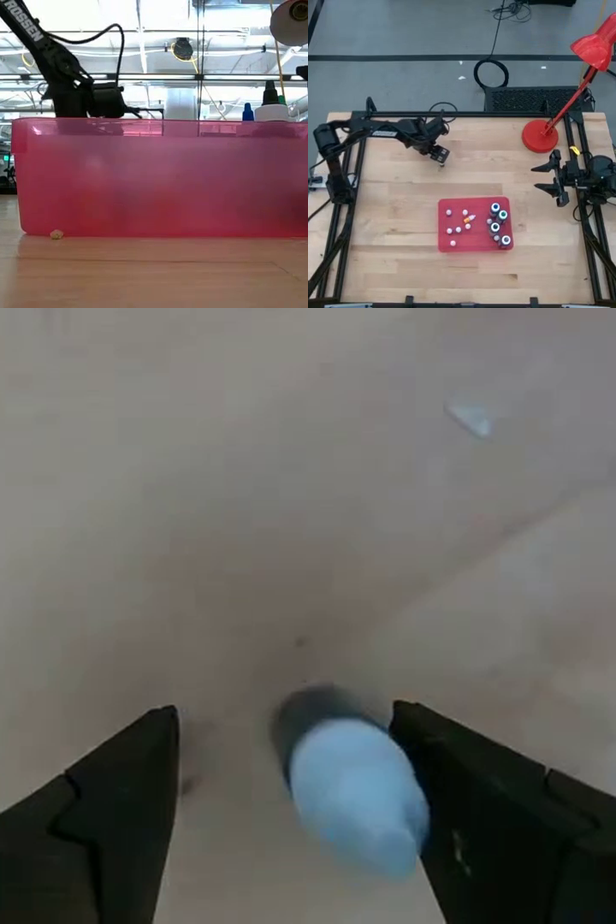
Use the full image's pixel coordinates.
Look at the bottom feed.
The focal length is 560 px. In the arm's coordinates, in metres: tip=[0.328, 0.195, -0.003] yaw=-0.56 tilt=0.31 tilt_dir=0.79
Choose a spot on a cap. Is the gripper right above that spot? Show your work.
Cap: at (363, 804)
Spot straight below the gripper: (279, 718)
Gap right in the picture ≈ 0.006 m
Gap up in the picture ≈ -0.004 m
Picture right, in the arm's axes = (cos(yaw), sin(yaw)) = (cos(-0.56), sin(-0.56)) = (0.847, -0.531)
Picture up, in the arm's axes = (-sin(yaw), cos(yaw)) = (0.531, 0.847)
Move = gap right × picture right + gap up × picture up = 0.006 × (0.847, -0.531) + (-0.004) × (0.531, 0.847) = (0.003, -0.007) m
Goal = tip + move = (0.328, 0.195) + (0.003, -0.007) = (0.331, 0.188) m
Distance to move = √(0.003² + (-0.007)²) = 0.008 m
Lined up (within 0.02 m)? 0.008 < 0.02, so yes
